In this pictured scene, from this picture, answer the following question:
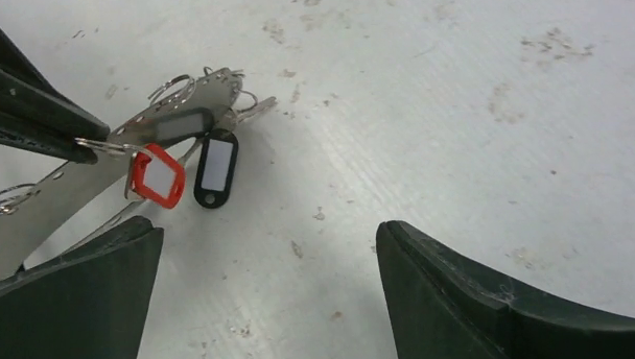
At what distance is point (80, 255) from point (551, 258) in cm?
23.0

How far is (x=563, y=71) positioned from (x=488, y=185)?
8.2 cm

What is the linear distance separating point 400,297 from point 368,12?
0.224 m

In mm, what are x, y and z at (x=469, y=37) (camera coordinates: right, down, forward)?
(93, -88, 286)

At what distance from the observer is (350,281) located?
0.837 ft

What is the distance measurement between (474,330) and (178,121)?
158mm

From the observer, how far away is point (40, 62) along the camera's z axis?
0.323 meters

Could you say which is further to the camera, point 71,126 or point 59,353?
point 71,126

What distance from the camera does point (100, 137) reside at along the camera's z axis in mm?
150

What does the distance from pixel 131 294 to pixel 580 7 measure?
296 millimetres

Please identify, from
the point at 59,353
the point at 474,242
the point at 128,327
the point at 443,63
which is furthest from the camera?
the point at 443,63

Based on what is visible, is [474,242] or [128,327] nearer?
[128,327]

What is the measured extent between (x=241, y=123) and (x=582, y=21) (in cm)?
21.3

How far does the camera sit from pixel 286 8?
1.010ft

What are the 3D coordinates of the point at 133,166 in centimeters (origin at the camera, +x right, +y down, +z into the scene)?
(-7.4, -0.5, 17.7)

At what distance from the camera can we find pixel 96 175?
0.553 ft

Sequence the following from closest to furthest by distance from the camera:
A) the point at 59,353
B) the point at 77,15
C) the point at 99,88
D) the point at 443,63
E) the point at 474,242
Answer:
the point at 59,353, the point at 474,242, the point at 443,63, the point at 99,88, the point at 77,15

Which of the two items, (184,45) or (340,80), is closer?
(340,80)

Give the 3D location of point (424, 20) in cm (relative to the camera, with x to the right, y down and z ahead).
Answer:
(6.7, -10.1, 29.3)

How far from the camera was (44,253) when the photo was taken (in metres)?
0.283

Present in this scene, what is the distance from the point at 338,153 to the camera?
0.276m

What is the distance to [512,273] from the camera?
9.72 inches

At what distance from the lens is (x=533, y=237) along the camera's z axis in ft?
0.823
